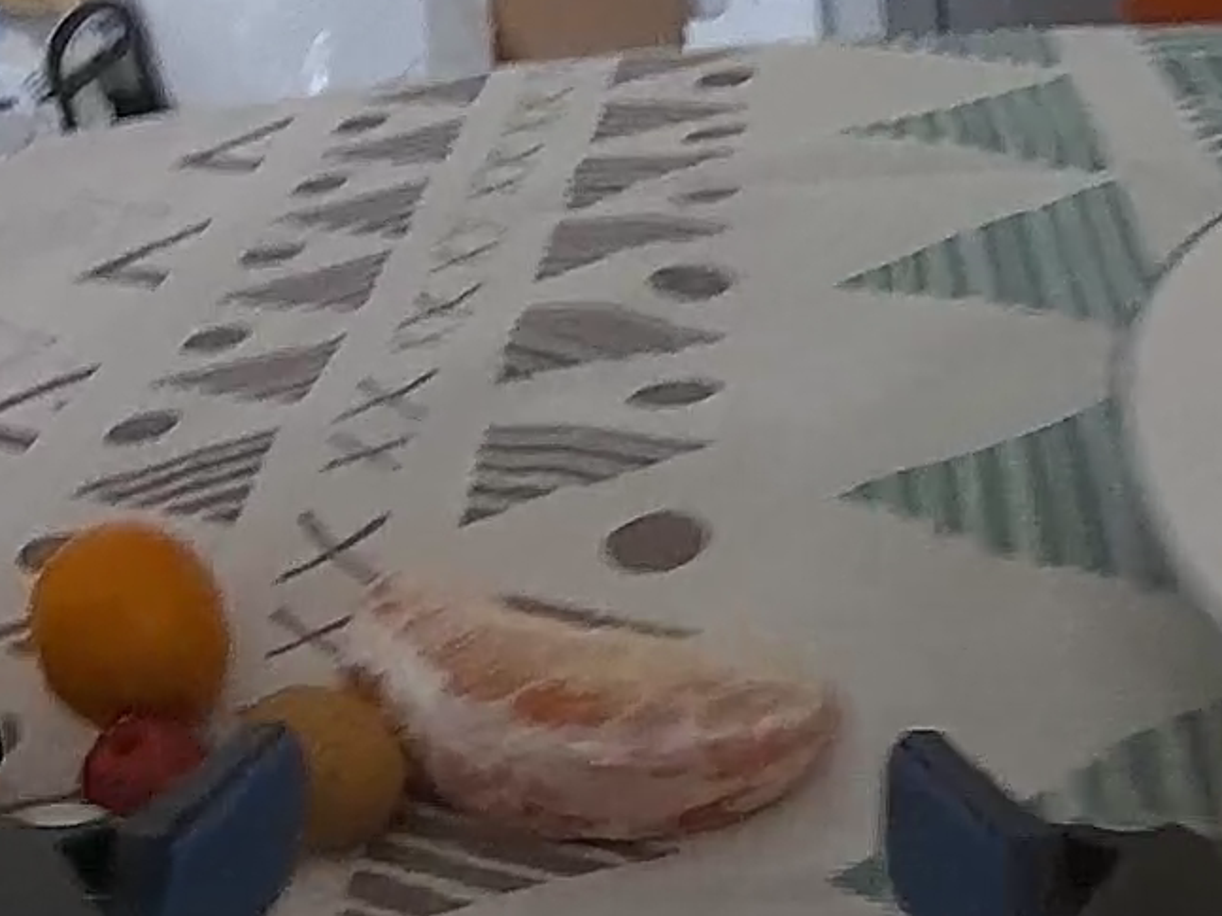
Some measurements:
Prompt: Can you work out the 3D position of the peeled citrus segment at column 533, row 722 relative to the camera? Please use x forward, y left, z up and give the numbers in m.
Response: (0.203, 0.008, -0.044)

